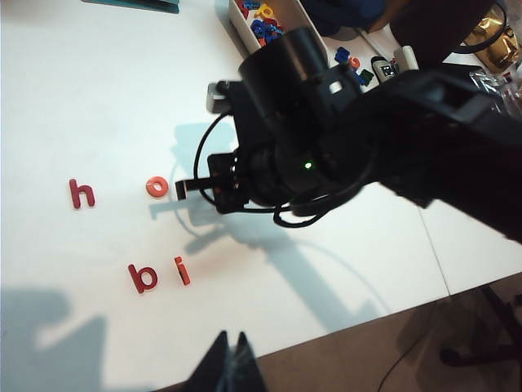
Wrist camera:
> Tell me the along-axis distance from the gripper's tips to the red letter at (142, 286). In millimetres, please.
Roughly 230 mm
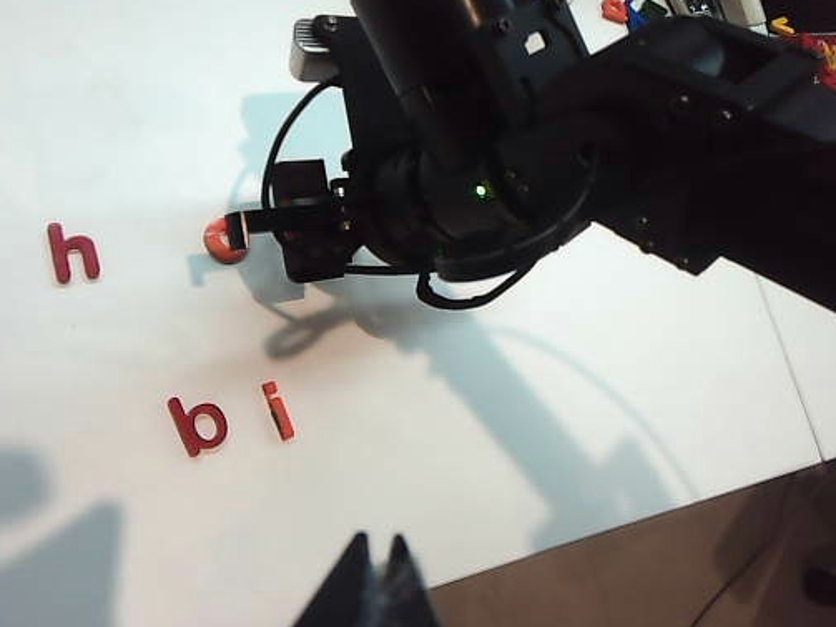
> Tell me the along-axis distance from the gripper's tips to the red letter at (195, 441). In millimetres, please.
Roughly 229 mm
